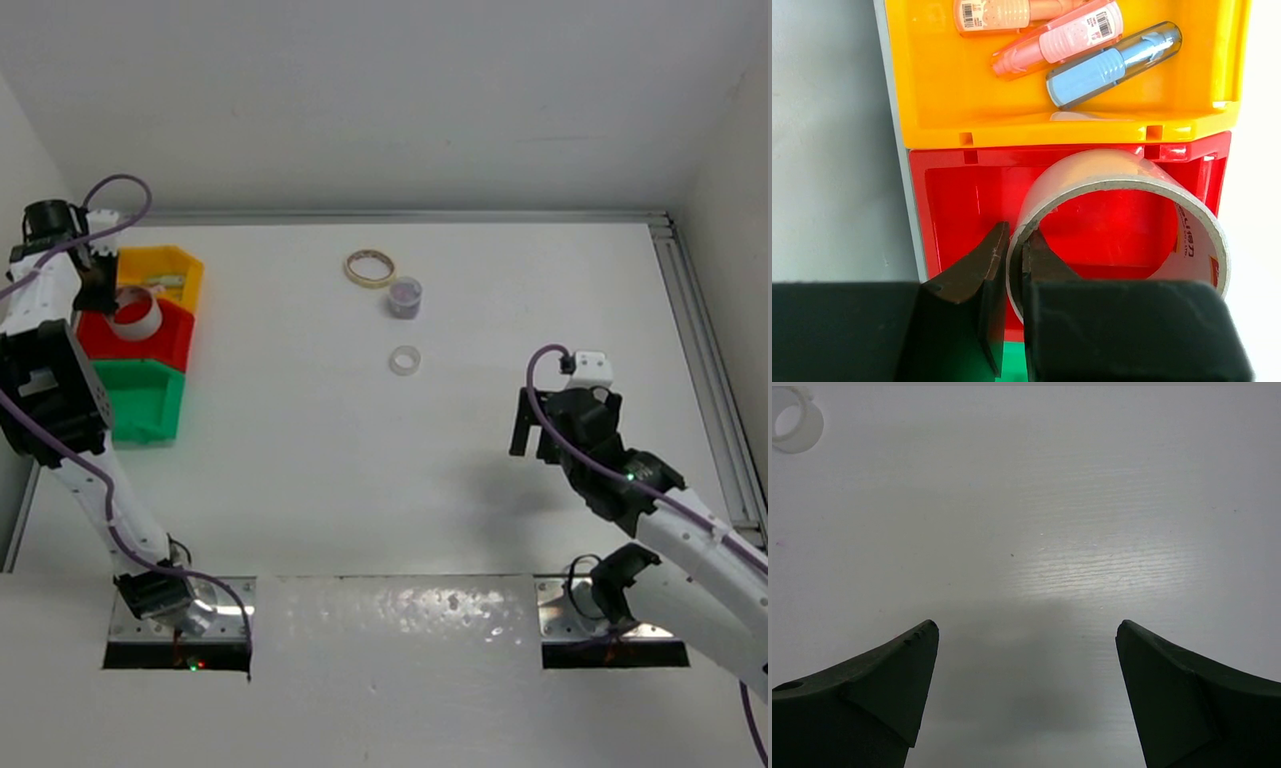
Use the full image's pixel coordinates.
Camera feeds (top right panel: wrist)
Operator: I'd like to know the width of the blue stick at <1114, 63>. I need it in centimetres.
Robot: 2.1 centimetres
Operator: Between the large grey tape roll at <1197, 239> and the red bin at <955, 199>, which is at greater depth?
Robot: the red bin
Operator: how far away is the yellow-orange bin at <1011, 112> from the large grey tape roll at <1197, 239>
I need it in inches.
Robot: 5.7 inches
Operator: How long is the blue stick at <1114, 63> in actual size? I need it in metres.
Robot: 0.086 metres
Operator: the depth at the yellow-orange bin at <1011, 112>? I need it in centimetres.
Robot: 21.8 centimetres
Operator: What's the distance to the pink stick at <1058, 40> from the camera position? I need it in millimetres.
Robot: 187 millimetres
